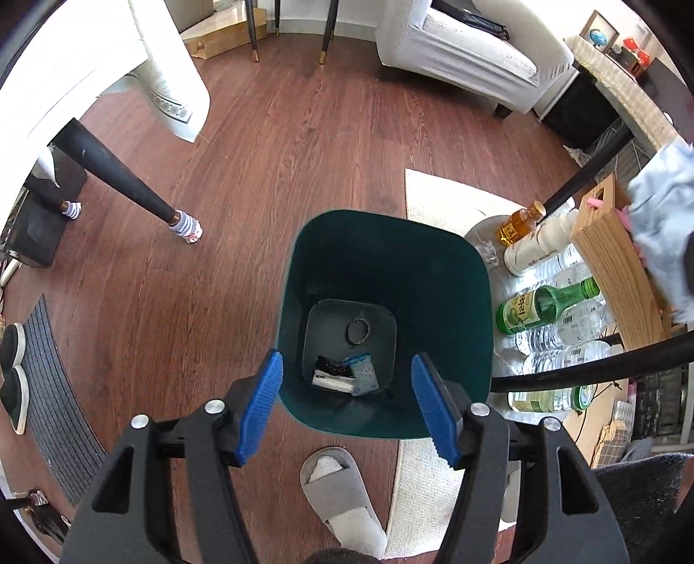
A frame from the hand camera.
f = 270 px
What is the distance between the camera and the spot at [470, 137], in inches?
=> Around 31.1in.
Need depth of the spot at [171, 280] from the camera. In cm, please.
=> Around 49.8cm.
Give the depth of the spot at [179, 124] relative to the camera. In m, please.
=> Around 0.243m.
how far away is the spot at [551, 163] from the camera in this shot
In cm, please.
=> Around 87.6cm.
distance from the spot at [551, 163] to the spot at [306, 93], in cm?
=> Around 112.3cm.
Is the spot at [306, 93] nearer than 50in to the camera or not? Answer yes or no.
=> Yes.
